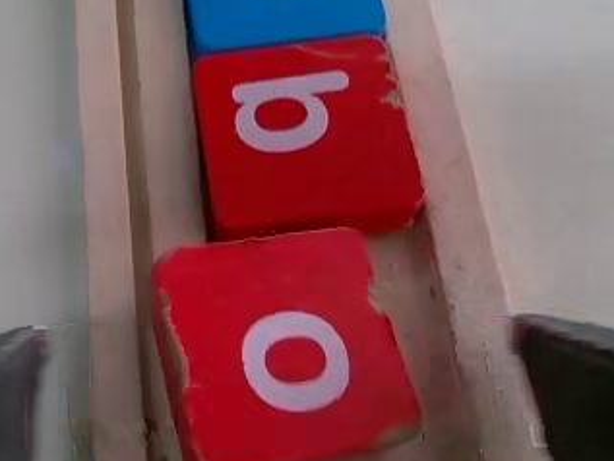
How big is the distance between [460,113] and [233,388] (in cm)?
6.4

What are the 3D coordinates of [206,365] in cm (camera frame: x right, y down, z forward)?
(-1.3, 1.7, 9.6)

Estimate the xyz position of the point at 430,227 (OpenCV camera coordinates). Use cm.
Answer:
(1.8, 0.0, 11.8)

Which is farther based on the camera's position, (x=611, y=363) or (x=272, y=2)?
(x=272, y=2)

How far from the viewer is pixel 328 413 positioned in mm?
95

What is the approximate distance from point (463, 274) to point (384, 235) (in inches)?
0.50

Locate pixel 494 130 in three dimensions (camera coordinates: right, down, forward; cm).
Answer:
(3.0, -1.6, 13.2)

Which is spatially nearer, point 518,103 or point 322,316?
point 322,316

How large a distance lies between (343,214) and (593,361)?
4.0 centimetres

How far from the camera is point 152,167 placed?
11.9 cm

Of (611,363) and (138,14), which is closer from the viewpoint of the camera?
(611,363)

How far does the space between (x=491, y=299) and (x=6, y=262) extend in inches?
2.87

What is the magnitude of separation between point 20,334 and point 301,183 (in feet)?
0.150

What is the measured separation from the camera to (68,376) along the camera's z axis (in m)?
0.107

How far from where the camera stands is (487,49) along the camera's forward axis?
0.138 metres

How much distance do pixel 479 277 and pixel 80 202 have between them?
0.062 meters

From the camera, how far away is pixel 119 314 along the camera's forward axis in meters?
0.109

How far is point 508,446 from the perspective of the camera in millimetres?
107

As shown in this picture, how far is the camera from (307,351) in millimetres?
98

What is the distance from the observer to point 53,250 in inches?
4.53

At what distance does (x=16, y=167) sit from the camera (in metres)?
0.121
